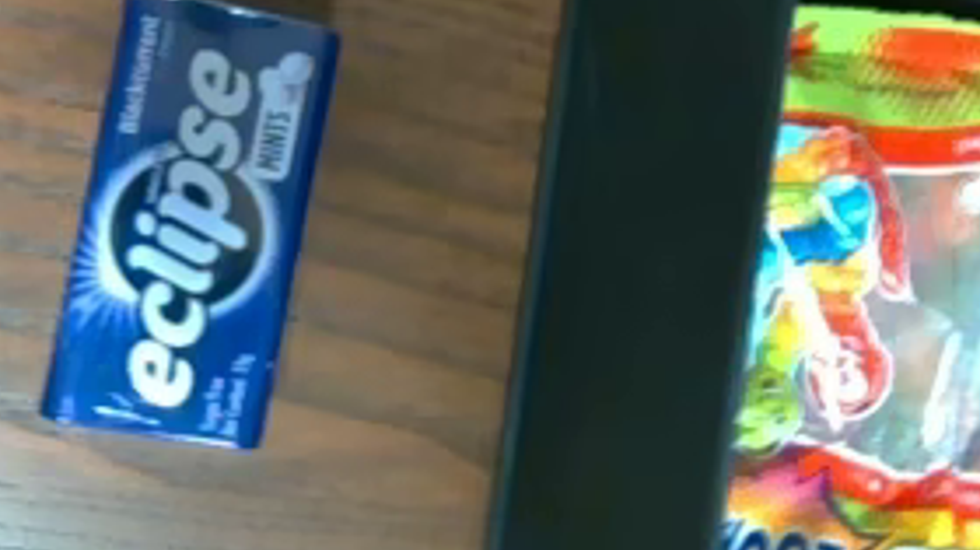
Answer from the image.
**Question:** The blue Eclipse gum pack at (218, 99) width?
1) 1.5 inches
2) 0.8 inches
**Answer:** 1

